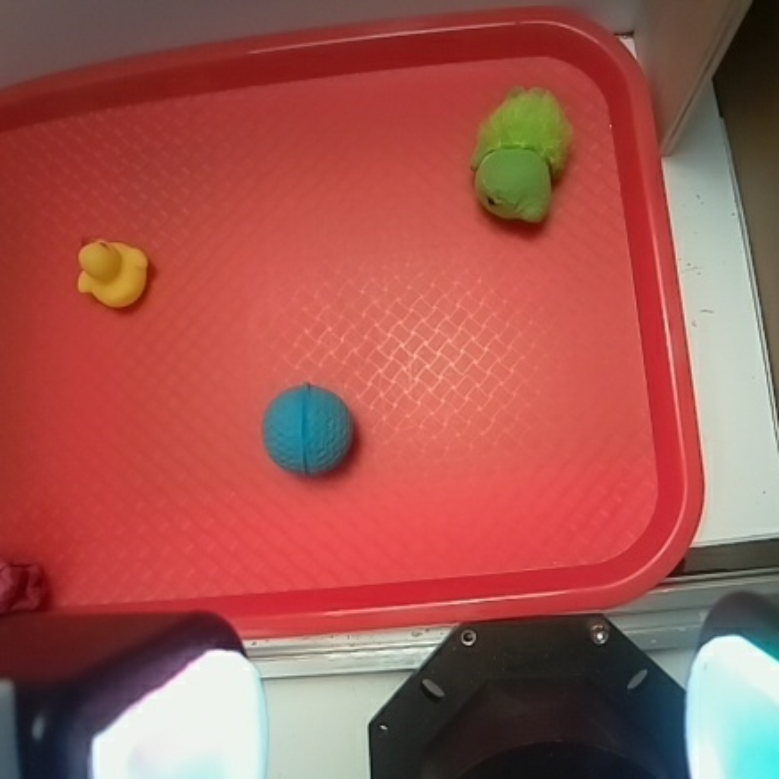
Relative position in the image: is the yellow duck right or left of the orange tray located at 289,177?
[a] left
[b] right
a
width of the yellow duck less than 10 millimeters?
[a] Yes
[b] No
b
